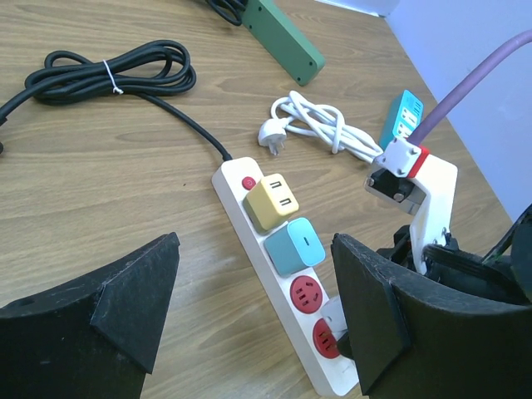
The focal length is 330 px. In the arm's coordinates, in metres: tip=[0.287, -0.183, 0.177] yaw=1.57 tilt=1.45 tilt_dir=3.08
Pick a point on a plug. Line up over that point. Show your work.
Plug: pixel (272, 133)
Spot straight below the gripper: (172, 315)
Offset right in the image ≈ 0.078 m
Offset up in the image ≈ 0.210 m
Image right, in the arm's axes = (cos(yaw), sin(yaw)) = (cos(1.57), sin(1.57)) = (0.001, 1.000)
Image up, in the arm's axes = (-sin(yaw), cos(yaw)) = (-1.000, 0.001)
Move = offset right × image right + offset up × image up = 0.078 × (0.001, 1.000) + 0.210 × (-1.000, 0.001) = (-0.210, 0.078) m
New position = tip + move = (0.287, -0.183) + (-0.210, 0.078) = (0.077, -0.105) m
Distance to move = √((-0.210)² + 0.078²) = 0.224 m
Lined up already (within 0.02 m)? 0.224 ≥ 0.02, so no
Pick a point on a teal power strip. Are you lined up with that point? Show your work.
Teal power strip: pixel (268, 24)
Spot straight below the gripper: (172, 315)
Offset right in the image ≈ 0.068 m
Offset up in the image ≈ 0.416 m
Image right, in the arm's axes = (cos(yaw), sin(yaw)) = (cos(1.57), sin(1.57)) = (0.001, 1.000)
Image up, in the arm's axes = (-sin(yaw), cos(yaw)) = (-1.000, 0.001)
Move = offset right × image right + offset up × image up = 0.068 × (0.001, 1.000) + 0.416 × (-1.000, 0.001) = (-0.416, 0.068) m
New position = tip + move = (0.287, -0.183) + (-0.416, 0.068) = (-0.129, -0.115) m
Distance to move = √((-0.416)² + 0.068²) = 0.422 m
Lined up (within 0.02 m)? 0.422 ≥ 0.02, so no
